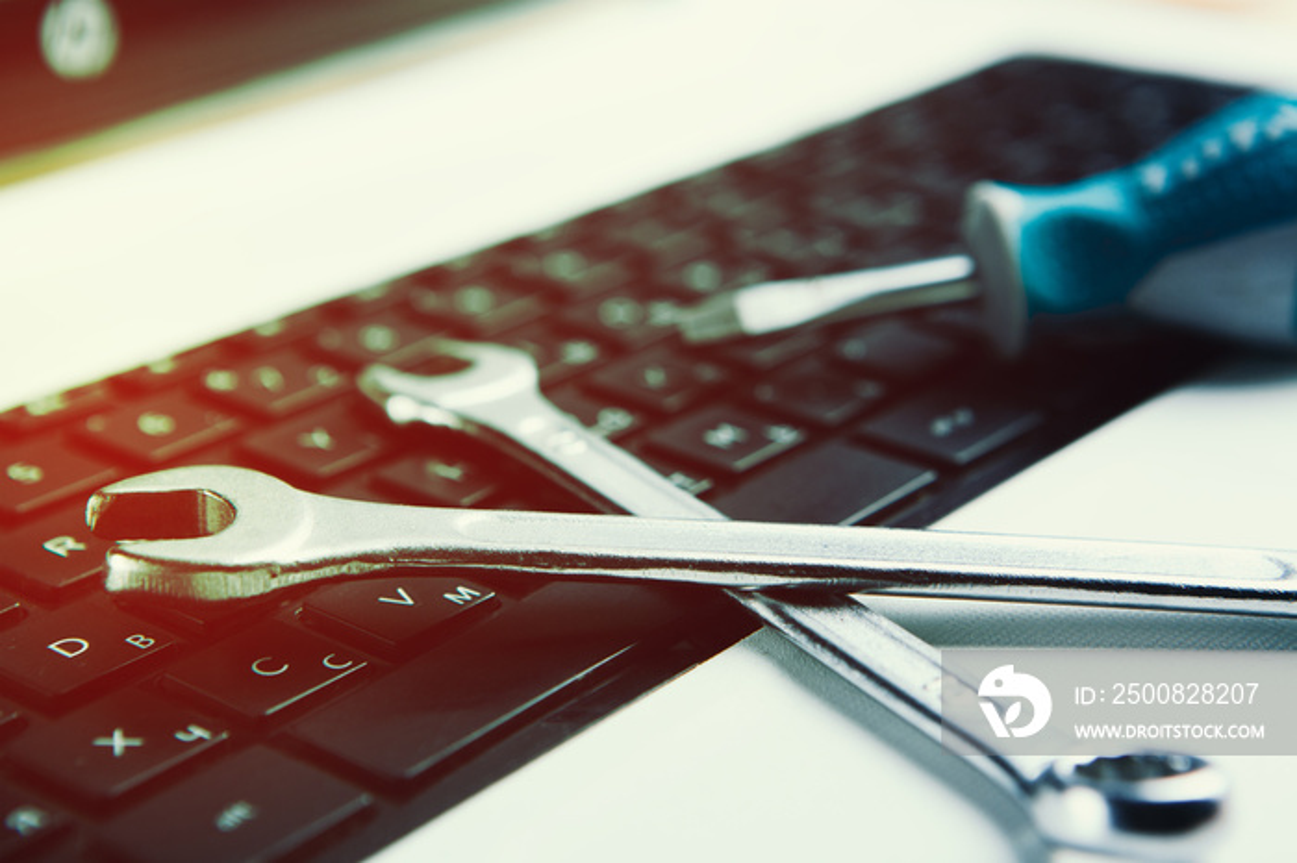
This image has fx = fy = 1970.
[request] Please give distance of the keyboard key at x=484, y=676 from the open-end wrench head at x=199, y=532. [centimetres]
[reply] 3.8
[request] Pixel x=436, y=415 is how far from pixel x=1207, y=471 (centimetres)?
[reply] 10.4
[request] depth check: the keyboard key at x=484, y=676 beyond pixel x=1086, y=489? Answer yes or no.
[reply] No.
[request] I'd like to know how much farther pixel x=1207, y=471 is than the open-end wrench head at x=199, y=532 from where the camera is. [centimetres]
[reply] 3.6
[request] Distance of pixel x=436, y=415 from the lens (centimetres)?
[reply] 26.7
